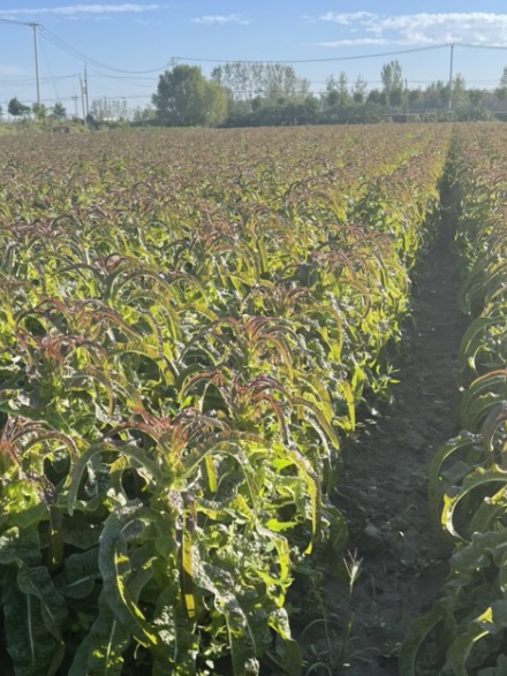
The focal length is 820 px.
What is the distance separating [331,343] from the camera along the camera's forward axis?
5.57 metres

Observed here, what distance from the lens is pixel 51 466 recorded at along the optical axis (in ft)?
12.3

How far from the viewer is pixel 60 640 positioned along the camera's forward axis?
304 centimetres

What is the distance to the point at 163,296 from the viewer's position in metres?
5.33

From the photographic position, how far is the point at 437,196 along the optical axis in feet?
56.1

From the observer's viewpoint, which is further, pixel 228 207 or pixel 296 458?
pixel 228 207

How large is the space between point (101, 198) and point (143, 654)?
11.3m

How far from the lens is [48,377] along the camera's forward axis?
12.5 ft

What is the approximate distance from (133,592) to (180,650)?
0.32m

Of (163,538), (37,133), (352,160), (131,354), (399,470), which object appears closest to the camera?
(163,538)

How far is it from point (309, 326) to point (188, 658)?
9.81ft

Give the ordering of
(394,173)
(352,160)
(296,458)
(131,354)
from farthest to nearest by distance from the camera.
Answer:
(352,160), (394,173), (131,354), (296,458)

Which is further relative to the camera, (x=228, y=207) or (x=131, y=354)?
(x=228, y=207)

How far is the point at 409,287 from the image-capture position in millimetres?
10334

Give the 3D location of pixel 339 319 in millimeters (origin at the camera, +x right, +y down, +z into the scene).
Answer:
(594, -125, 5776)

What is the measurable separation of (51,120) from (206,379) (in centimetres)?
7770

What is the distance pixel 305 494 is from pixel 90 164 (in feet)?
64.6

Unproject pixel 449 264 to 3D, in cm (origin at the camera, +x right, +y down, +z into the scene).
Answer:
(300, -112, 1286)

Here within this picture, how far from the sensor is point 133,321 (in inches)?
201

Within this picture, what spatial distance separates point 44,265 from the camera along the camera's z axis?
23.6 ft

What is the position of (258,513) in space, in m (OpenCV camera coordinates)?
(0.02, 0.74, 3.45)

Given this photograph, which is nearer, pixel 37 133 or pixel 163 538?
pixel 163 538

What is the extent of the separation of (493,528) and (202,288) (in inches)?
115
